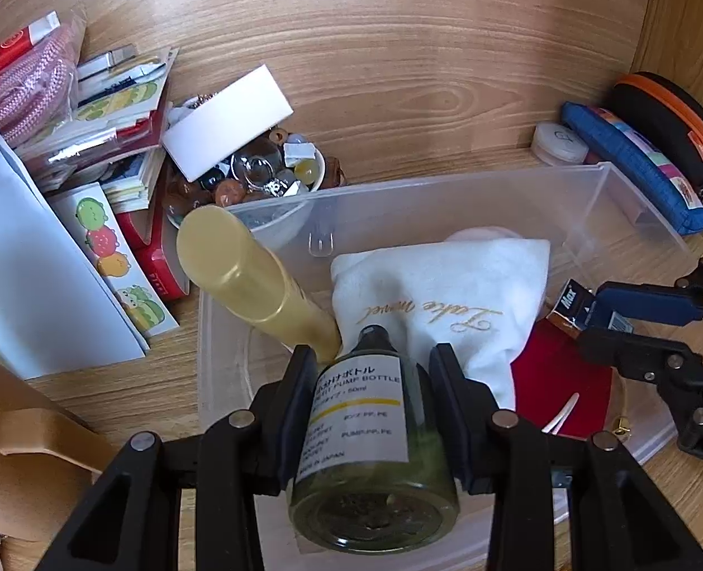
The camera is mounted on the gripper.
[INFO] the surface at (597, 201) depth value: 0.200 meters
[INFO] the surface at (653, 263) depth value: 0.223 meters
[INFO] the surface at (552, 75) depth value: 0.264 meters
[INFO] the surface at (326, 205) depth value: 0.167 meters
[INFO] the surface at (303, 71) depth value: 0.216 meters
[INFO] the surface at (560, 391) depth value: 0.150 meters
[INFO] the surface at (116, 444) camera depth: 0.153 meters
